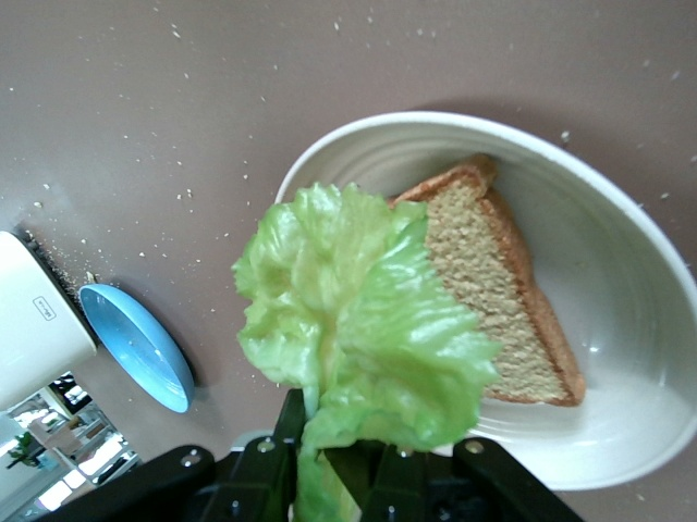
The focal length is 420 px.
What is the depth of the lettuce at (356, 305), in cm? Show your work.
Physical size: about 9.6 cm
Opposite edges: (318, 185), (402, 446)
Size in pixels = sqrt((402 - 318)^2 + (446 - 185)^2) = 274 px
Depth = focal length * physical size / size in pixels = 420 * 9.6 / 274 = 14.7 cm
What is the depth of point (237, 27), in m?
0.200
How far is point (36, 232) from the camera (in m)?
0.583
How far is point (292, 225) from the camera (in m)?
0.161
